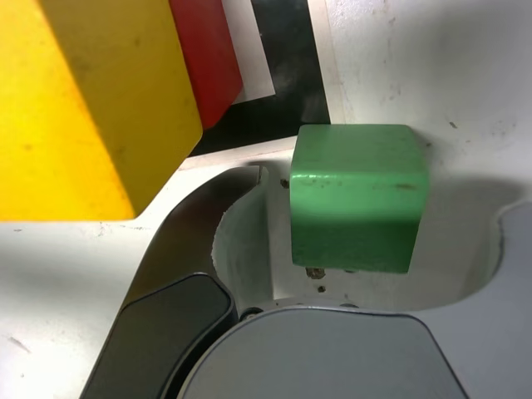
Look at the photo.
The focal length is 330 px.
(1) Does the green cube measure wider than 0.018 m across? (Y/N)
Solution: Y
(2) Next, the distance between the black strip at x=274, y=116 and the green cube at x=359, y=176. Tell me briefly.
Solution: About 0.050 m apart.
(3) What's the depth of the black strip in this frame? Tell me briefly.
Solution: It's about 0.130 m away.
